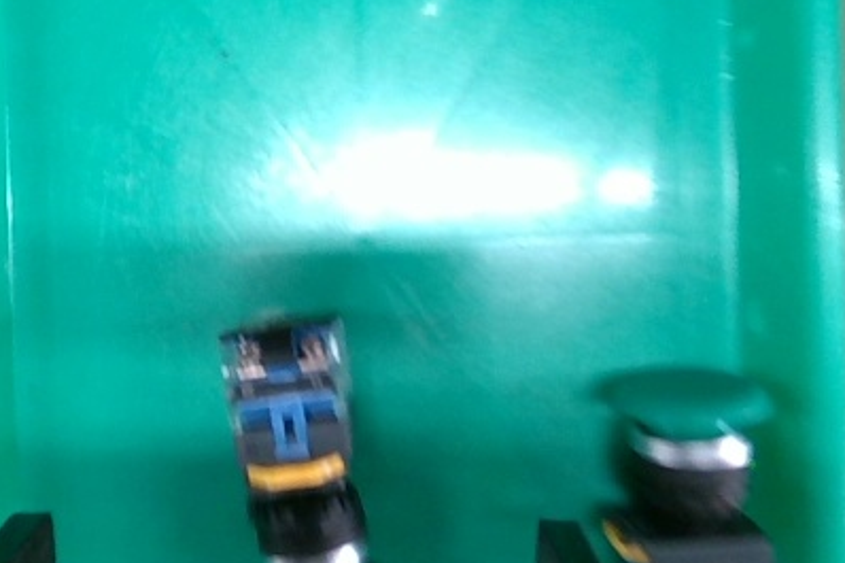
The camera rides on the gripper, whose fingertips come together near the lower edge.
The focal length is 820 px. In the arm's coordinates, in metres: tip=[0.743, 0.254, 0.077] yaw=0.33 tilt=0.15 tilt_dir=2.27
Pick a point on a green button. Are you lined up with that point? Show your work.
Green button: pixel (296, 462)
Where the gripper would land: (323, 481)
Gap right in the image ≈ -0.007 m
Gap up in the image ≈ 0.005 m
Image right, in the arm's axes = (cos(yaw), sin(yaw)) = (cos(0.33), sin(0.33)) = (0.946, 0.324)
Image up, in the arm's axes = (-sin(yaw), cos(yaw)) = (-0.324, 0.946)
Move = gap right × image right + gap up × image up = -0.007 × (0.946, 0.324) + 0.005 × (-0.324, 0.946) = (-0.008, 0.002) m
New position = tip + move = (0.743, 0.254) + (-0.008, 0.002) = (0.735, 0.256) m
Length of the move = √((-0.008)² + 0.002²) = 0.008 m
Lined up (within 0.02 m)? 0.008 < 0.02, so yes
